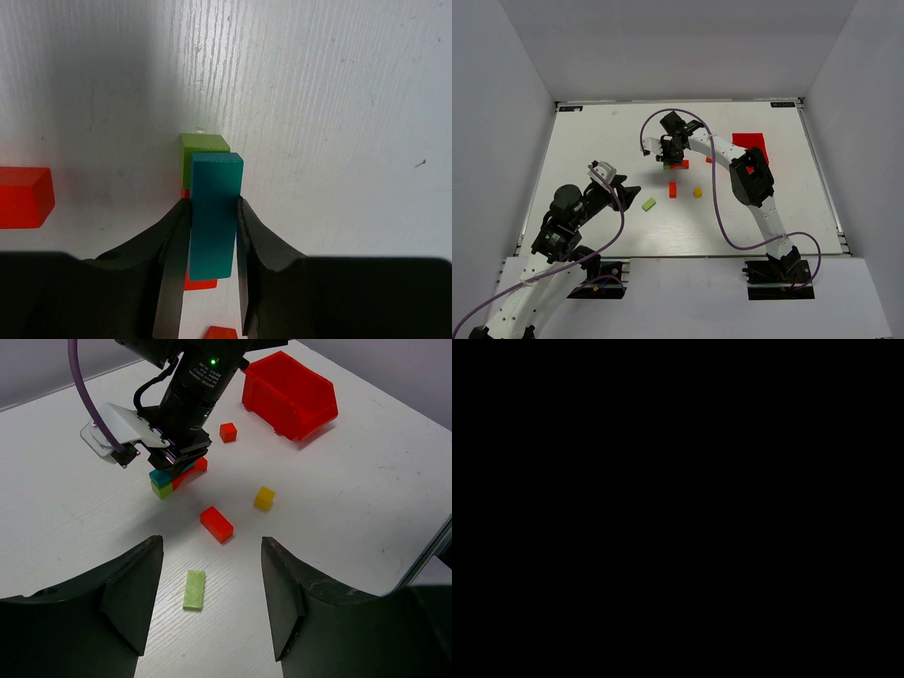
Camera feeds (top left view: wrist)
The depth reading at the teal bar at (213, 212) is 0.144m.
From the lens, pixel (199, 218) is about 0.144m away.
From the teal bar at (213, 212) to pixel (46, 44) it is 0.115m.
